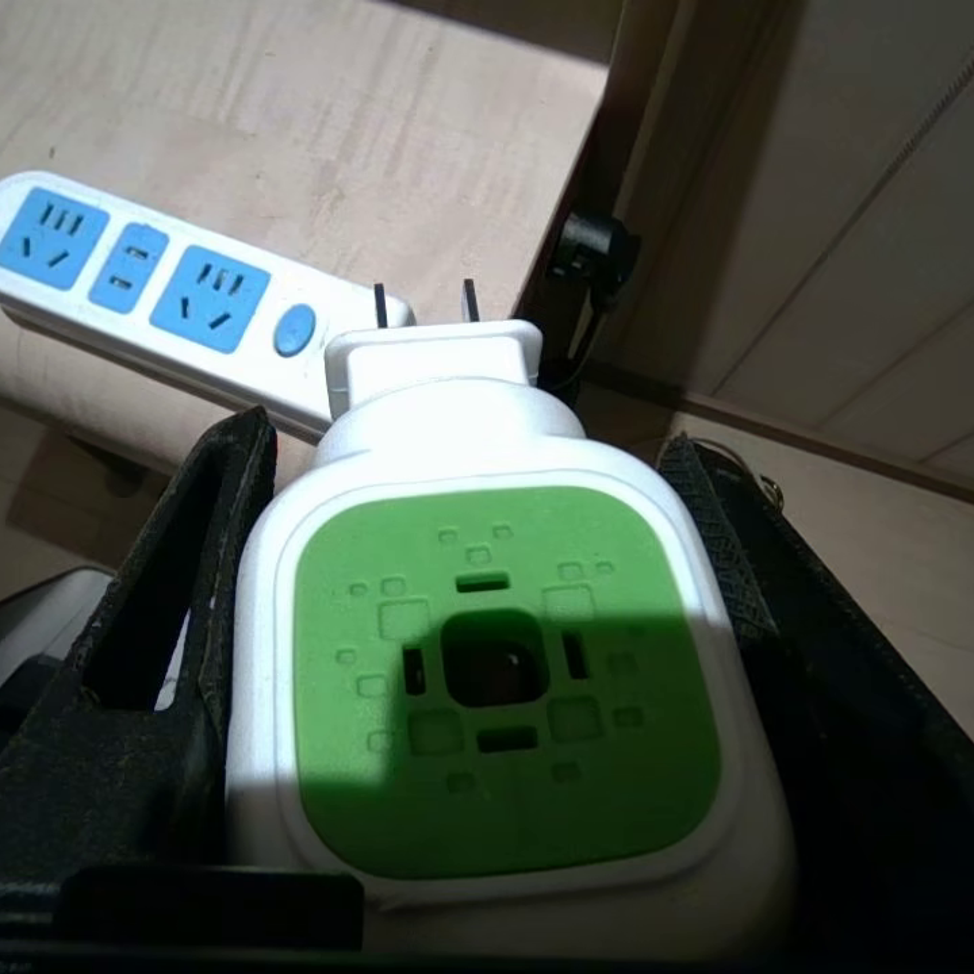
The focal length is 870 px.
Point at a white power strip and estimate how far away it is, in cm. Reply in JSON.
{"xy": [163, 292], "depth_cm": 32.2}
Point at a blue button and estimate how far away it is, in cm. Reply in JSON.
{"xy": [295, 326], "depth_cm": 31.4}
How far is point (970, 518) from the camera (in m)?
1.03
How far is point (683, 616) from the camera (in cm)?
8.5
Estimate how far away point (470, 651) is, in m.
0.09
